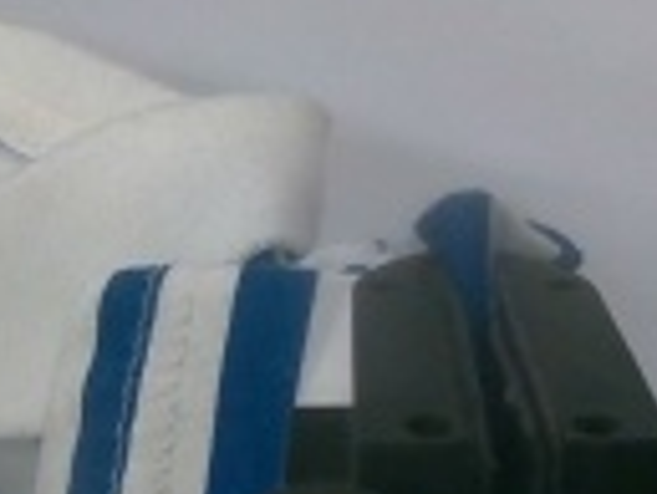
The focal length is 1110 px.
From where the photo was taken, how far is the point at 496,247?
0.338 feet

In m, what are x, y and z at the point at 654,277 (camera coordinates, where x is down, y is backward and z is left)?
(0.005, -0.190, -0.057)

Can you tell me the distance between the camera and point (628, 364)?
82 mm

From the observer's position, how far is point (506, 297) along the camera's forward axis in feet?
0.308

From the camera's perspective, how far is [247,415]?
0.100 meters

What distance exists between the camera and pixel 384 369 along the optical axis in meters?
0.084

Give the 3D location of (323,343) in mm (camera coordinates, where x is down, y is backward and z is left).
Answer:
(9, -103, 0)

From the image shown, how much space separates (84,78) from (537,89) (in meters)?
0.092

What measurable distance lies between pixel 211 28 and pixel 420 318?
7.84 inches

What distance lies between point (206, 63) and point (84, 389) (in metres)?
0.172

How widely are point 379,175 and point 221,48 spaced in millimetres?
66

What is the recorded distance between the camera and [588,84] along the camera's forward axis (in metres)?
0.226

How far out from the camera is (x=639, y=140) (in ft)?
0.696

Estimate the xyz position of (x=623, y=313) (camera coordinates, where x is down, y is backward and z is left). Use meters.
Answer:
(0.011, -0.188, -0.051)

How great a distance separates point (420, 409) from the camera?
7.8 cm

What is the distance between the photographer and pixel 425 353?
0.284ft

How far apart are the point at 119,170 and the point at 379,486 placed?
0.289ft
